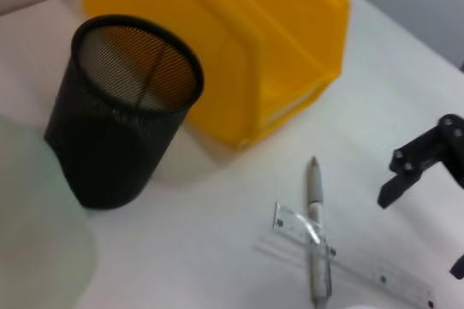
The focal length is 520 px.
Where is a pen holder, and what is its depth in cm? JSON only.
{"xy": [126, 109], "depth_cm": 29.1}
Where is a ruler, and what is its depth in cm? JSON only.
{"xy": [362, 273], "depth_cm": 41.8}
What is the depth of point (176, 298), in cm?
33.9
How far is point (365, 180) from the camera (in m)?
0.501
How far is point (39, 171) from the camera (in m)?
0.297
